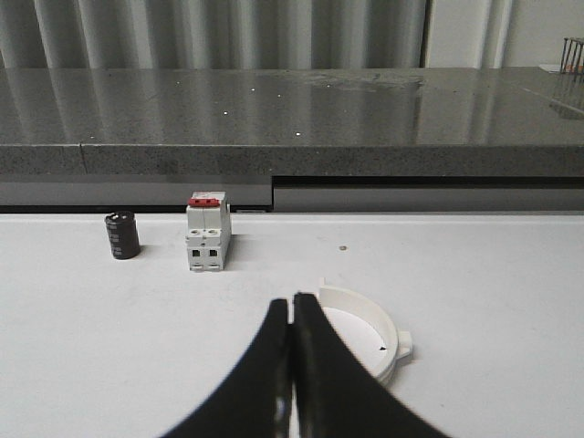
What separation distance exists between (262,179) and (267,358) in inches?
19.69

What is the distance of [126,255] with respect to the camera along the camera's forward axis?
493 mm

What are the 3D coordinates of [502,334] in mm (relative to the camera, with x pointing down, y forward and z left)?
(107, 384, -181)

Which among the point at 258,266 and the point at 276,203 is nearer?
the point at 258,266

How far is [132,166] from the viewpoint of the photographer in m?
0.547

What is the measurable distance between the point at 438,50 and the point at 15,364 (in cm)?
102.9

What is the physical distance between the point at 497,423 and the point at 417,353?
0.075 meters

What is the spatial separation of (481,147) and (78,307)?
0.463m

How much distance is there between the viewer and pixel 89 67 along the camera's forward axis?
110.1 cm

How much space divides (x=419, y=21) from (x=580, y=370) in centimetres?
88.6

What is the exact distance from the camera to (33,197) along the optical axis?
1.932 feet

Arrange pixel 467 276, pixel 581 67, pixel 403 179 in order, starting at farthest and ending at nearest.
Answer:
pixel 581 67 > pixel 403 179 > pixel 467 276

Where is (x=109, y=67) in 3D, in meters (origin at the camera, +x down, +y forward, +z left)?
(-0.338, 1.090, 0.433)

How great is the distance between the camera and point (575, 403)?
31.8 cm

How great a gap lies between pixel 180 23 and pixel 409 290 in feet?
2.901

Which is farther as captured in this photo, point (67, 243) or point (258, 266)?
point (67, 243)

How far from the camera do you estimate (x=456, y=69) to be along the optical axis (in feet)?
3.379

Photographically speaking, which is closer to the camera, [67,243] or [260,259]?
[260,259]

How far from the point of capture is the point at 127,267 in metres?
0.479

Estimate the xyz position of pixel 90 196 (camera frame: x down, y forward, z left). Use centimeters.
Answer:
(-1.5, 58.3, 25.6)

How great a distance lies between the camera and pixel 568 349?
36.6 cm

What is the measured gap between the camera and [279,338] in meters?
0.090

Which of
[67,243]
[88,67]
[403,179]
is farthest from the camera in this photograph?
[88,67]
